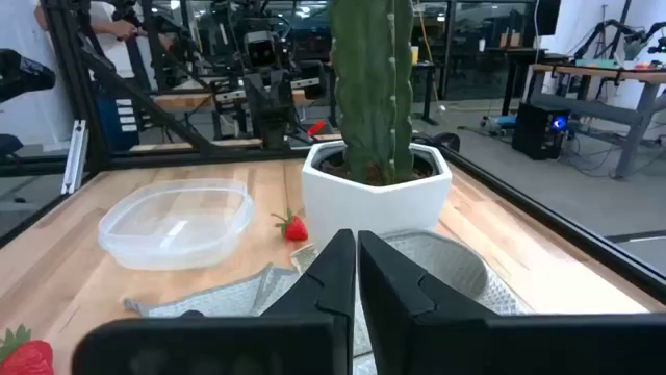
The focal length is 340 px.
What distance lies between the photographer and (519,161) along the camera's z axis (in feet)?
10.472

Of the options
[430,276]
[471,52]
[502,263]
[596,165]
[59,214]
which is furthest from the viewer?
[471,52]

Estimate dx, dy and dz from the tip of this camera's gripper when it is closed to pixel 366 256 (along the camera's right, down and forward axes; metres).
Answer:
(-0.001, 0.000, -0.019)

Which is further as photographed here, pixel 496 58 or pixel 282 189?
pixel 496 58

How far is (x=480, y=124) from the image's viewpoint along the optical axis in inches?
172.28

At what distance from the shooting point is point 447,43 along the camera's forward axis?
167.50 inches

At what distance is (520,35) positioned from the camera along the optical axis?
3.937 metres

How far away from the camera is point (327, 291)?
0.066 meters

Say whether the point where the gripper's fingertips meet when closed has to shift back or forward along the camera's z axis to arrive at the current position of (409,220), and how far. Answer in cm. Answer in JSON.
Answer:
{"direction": "forward", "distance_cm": 17.2}

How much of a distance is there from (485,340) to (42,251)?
54.3cm

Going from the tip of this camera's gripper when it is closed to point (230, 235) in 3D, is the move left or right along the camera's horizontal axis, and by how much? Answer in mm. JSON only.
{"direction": "left", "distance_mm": 123}

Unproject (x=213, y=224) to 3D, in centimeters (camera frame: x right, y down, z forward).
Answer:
(-16.5, 5.5, 47.5)

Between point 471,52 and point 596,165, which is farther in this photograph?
point 471,52

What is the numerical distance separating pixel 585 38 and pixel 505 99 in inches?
41.20

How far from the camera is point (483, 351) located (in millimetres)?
40

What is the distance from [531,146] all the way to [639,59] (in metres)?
1.076

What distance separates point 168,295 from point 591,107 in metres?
3.732

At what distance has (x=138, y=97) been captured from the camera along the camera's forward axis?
666 mm

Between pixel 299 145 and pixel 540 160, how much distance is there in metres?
3.210

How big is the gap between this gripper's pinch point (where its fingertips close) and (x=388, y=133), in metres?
0.178

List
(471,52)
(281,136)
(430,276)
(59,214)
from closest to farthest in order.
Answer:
(430,276)
(59,214)
(281,136)
(471,52)

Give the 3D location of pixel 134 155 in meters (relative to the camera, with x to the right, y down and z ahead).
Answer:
(-0.428, -0.064, 0.733)

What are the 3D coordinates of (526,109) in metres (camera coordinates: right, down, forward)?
(1.908, -0.739, 3.314)

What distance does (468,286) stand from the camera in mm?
282

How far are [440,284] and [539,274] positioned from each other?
377 mm

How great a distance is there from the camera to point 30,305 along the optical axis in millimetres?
335

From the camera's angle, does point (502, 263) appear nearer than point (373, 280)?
No
